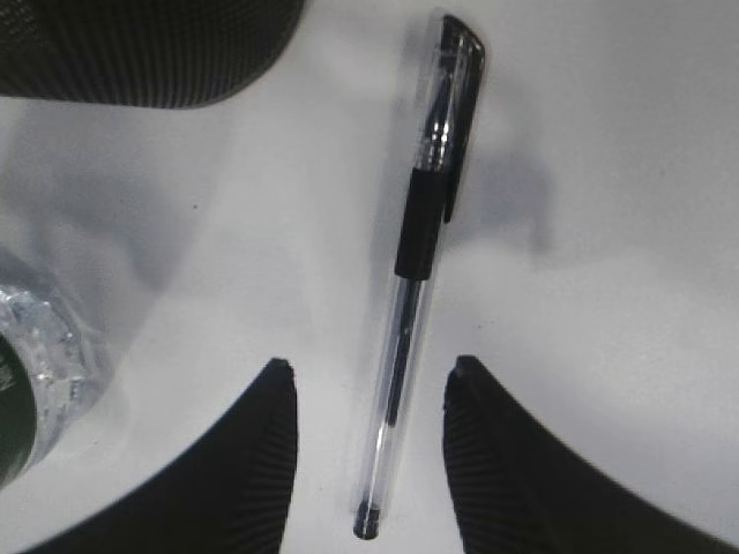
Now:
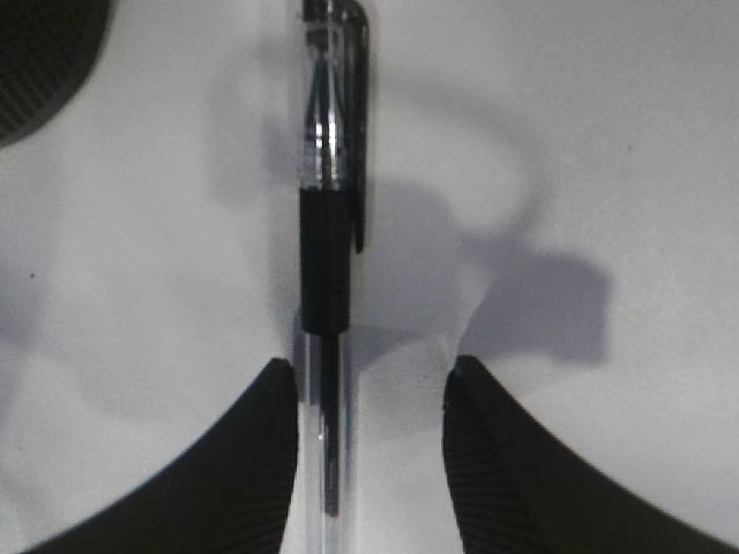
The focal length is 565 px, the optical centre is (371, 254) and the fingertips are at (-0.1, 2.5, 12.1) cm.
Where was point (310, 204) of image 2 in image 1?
[418, 181]
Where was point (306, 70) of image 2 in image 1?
[435, 83]
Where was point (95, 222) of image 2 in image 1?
[252, 171]
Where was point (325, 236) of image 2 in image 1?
[425, 205]
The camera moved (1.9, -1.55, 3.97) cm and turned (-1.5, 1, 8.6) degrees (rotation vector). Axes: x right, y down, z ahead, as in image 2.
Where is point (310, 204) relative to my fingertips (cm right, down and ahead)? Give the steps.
Same point in image 1: (418, 181)
Lens distortion: small
Without the rotation = (418, 181) rotated by (1.5, -1, -8.6) degrees = (396, 161)
Disparity in x = 396 - 310 = 86 px
Pixels from centre = 396 - 371 = 25 px
Depth = (focal length * move right - pixels from centre * move ahead) / disparity = (565 * 1.9 - 25 * 3.97) / 86 = (1073.5 - 99.25) / 86 = 974.25 / 86 = 11.3 cm
Right of the camera = (x - centre x) * depth / focal length = (310 - 371) * 11.3 / 565 = -1.2 cm
Down from the camera = (y - centre y) * depth / focal length = (204 - 254) * 11.3 / 565 = -1.0 cm
From the fingertips = (right, down, depth) - fingertips = (-1.2, -1.0, 11.3) - (-0.1, 2.5, 12.1) = (-1.1, -3.5, -0.8) cm
Between the fingers? no
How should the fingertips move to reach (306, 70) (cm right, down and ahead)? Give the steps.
Same point in image 1: (435, 83)
Lens distortion: small
Without the rotation = (435, 83) rotated by (1.5, -1, -8.6) degrees = (398, 60)
Disparity in x = 398 - 306 = 92 px
Pixels from centre = 398 - 371 = 27 px
Depth = (focal length * move right - pixels from centre * move ahead) / disparity = (565 * 1.9 - 27 * 3.97) / 92 = (1073.5 - 107.19) / 92 = 966.31 / 92 = 10.5 cm
Right of the camera = (x - centre x) * depth / focal length = (306 - 371) * 10.5 / 565 = -1.2 cm
Down from the camera = (y - centre y) * depth / focal length = (70 - 254) * 10.5 / 565 = -3.4 cm
From the fingertips = (right, down, depth) - fingertips = (-1.2, -3.4, 10.5) - (-0.1, 2.5, 12.1) = (-1.1, -5.9, -1.6) cm
Between the fingers? no
